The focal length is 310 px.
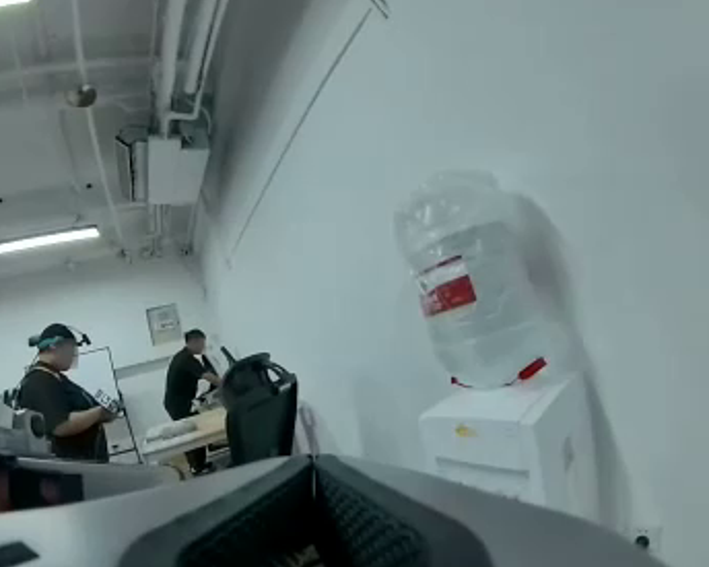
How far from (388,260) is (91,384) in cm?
384.7

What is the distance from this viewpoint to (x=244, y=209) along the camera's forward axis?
2.255 metres

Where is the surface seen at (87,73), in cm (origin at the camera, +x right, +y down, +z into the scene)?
(-192.2, -160.2, 157.5)

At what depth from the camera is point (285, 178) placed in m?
1.670

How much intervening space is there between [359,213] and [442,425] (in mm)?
840

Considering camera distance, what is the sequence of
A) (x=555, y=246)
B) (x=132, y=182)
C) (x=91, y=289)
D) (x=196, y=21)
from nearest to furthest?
(x=555, y=246), (x=196, y=21), (x=132, y=182), (x=91, y=289)

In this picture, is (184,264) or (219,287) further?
(184,264)

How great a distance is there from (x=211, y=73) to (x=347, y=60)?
5.709 ft

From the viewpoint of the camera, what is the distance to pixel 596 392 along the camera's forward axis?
0.615 m

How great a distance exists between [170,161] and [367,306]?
209.9 cm

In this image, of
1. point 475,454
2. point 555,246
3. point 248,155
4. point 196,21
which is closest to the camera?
point 475,454

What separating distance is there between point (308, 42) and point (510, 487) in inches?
69.99

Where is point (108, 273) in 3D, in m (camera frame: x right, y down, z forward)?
(-3.296, -0.163, 3.454)

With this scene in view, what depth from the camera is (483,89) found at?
0.724 meters

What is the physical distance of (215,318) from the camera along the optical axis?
12.495 feet

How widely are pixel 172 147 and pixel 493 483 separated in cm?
270.8

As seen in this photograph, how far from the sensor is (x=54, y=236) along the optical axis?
7.562 feet

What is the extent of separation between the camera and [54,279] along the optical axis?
305.1 centimetres

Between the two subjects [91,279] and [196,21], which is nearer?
[196,21]

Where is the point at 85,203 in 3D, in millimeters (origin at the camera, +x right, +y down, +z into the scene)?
(-2985, -941, 2714)

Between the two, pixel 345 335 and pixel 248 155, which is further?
pixel 248 155

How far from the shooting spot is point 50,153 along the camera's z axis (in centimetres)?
200.2

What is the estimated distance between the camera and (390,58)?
3.073 ft
